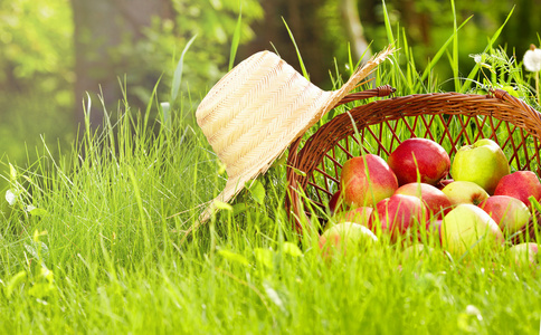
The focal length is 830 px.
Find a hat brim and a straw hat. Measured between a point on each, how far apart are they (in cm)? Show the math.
Hat brim: at (294, 134), depth ≈ 98.4 cm
Straw hat: at (263, 115), depth ≈ 105.5 cm
Difference in the image plane ≈ 4.6 cm
Depth difference = 105.5 − 98.4 = 7.1 cm
Distance = √(difference in the image plane² + depth difference²) = √(4.6² + 7.1²) = 8.5 cm
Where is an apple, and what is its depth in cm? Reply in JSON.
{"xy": [419, 161], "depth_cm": 110.2}
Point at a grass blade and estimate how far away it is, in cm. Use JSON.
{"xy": [179, 73], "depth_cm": 124.9}
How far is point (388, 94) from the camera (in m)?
1.122
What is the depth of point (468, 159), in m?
1.081
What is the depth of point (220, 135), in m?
1.105
